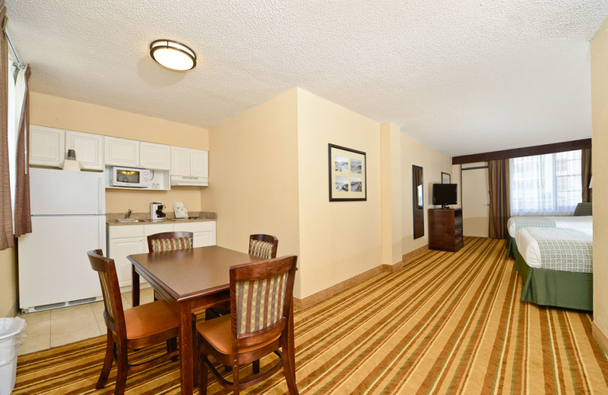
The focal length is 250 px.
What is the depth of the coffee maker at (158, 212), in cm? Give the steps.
Edge pixels: (157, 201), (157, 220)
Actual span ≈ 31.3 cm
Apparent span = 220 − 201 = 19 px
Distance = focal length × actual span ÷ apparent span = 250 × 31.3 ÷ 19 = 411.8 cm
